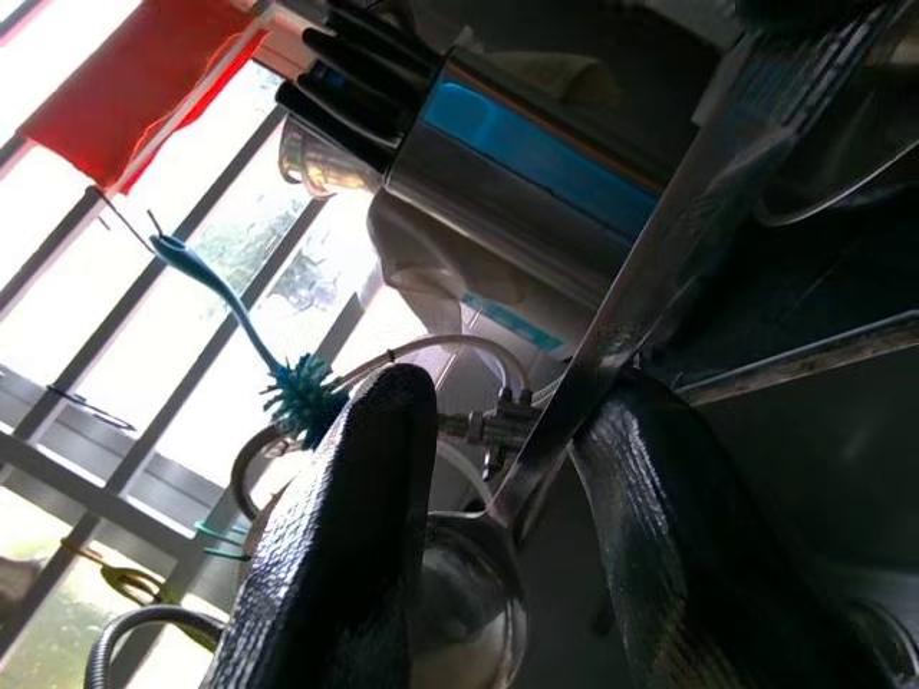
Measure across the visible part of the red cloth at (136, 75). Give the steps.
Real size ≈ 11.5 cm
Edges: (102, 46), (176, 108)
Size in pixels = √((176 - 102)² + (108 - 46)²) = 97 px
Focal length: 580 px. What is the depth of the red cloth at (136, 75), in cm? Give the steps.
Depth = focal length · real size / size in pixels = 580 · 11.5 / 97 = 68.8 cm
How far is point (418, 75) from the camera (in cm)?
40.3
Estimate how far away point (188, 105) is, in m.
0.70
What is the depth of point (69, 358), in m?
0.62
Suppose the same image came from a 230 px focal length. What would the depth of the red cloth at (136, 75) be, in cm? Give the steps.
Depth = focal length · real size / size in pixels = 230 · 11.5 / 97 = 27.3 cm
